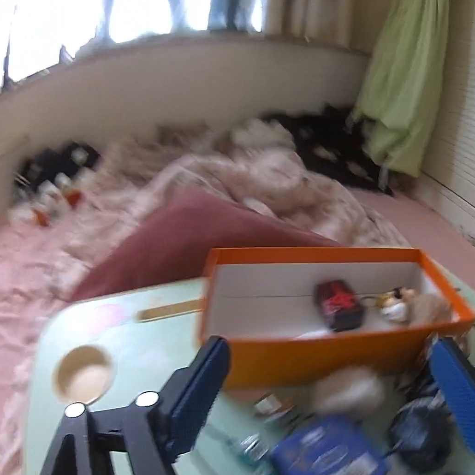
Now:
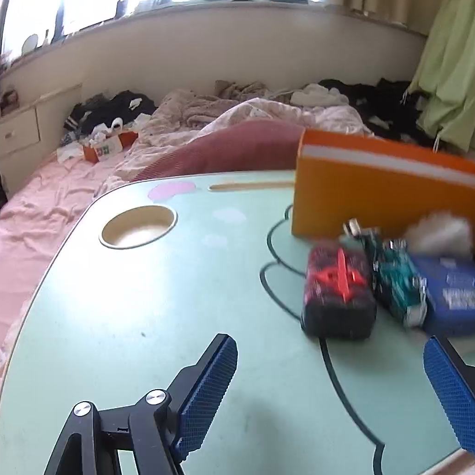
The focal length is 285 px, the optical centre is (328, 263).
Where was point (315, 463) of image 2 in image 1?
out of view
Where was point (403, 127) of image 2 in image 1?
[349, 155]
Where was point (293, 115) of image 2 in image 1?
[230, 172]
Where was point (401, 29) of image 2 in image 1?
[344, 51]
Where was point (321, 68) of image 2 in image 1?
[263, 98]
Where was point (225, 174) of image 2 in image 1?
[152, 290]
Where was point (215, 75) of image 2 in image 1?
[157, 116]
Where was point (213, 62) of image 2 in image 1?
[154, 104]
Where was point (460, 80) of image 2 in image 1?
[405, 103]
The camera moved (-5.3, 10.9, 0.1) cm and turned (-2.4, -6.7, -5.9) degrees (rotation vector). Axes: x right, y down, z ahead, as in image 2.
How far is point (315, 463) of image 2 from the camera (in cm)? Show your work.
Same point in image 1: out of view, so can't triangulate
Depth by eye ≈ 9.6 cm
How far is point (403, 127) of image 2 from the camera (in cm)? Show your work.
Same point in image 1: (349, 155)
Lens distortion: too large to triangulate
Depth by eye ≈ 117.4 cm
